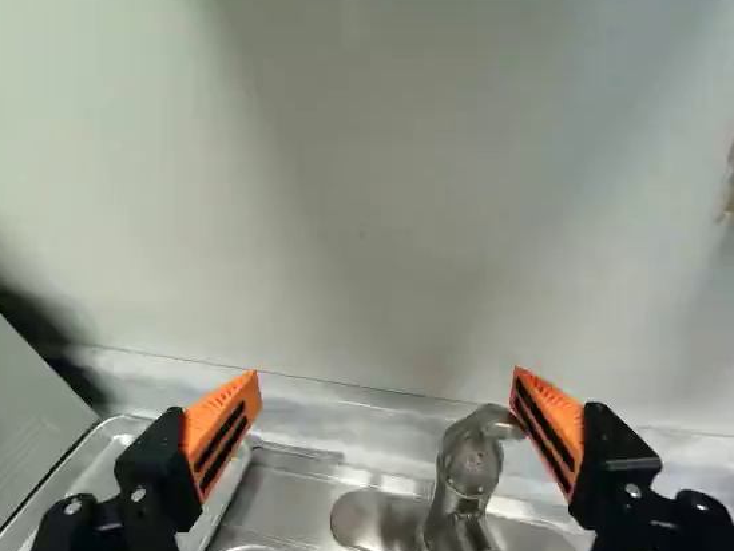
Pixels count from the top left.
Question: I'm wondering how far pixel [576, 298] is from the tap seen at [464, 478]. Report lengths in cm.
Answer: 16.5

Question: what's the real distance pixel [362, 459] to pixel [264, 550]
Report lengths in cm.
Answer: 14.1

Question: How much distance lies between pixel [415, 416] and pixel [420, 286], point to point? Report lengths in cm.
Answer: 16.7

Question: Find which of pixel [420, 286] and pixel [362, 459] lies farther from the camera.
Answer: pixel [362, 459]

Question: Tell me whether the tap seen at [464, 478] is closer to the camera than pixel [264, 550]. Return a boolean.
Answer: True

Question: Say the depth of pixel [415, 416]. Report lengths in cm.
Answer: 35.0

